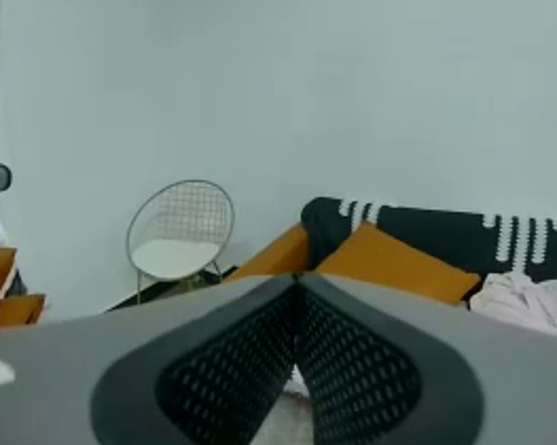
1. Compare the depth of point (126,261) and point (64,136); which is closer to the camera?
point (64,136)
2. Tell me how far into the scene point (214,204) sits, measured from the camera.
1.82 metres
3. Quick one: point (159,200) nearer the lens than point (424,47)?
no
4. Say the depth of point (502,274).
1.23 metres
5. What is the distance between point (502,274) and point (126,261), measured point to point?
1.89 metres
6. Measure how far point (214,204) and point (159,200) are from each other.
0.33 metres
7. Let me know the depth of point (276,145).
1.67 metres
